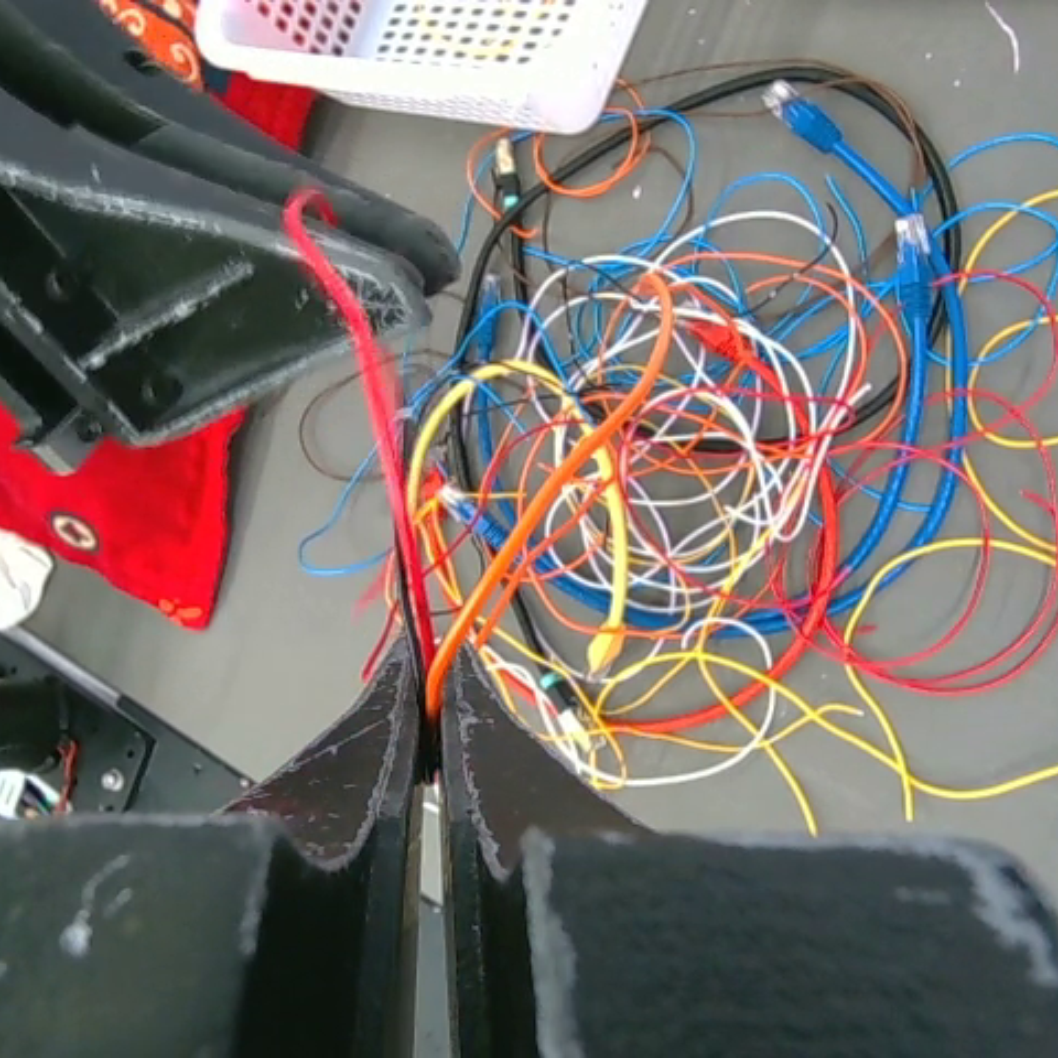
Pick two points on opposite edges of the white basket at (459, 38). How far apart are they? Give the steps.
Real size ≈ 22.6 cm
Edges: (221, 66), (620, 66)
Size in the image = 620 - 221 = 399 px
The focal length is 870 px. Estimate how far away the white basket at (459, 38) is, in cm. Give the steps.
Depth = focal length × real size / size in the image = 870 × 22.6 / 399 = 49.3 cm
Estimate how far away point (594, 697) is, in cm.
43.7
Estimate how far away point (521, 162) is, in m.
0.508
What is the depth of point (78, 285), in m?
0.185
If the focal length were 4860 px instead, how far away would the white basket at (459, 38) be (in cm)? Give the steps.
Depth = focal length × real size / size in the image = 4860 × 22.6 / 399 = 275.3 cm
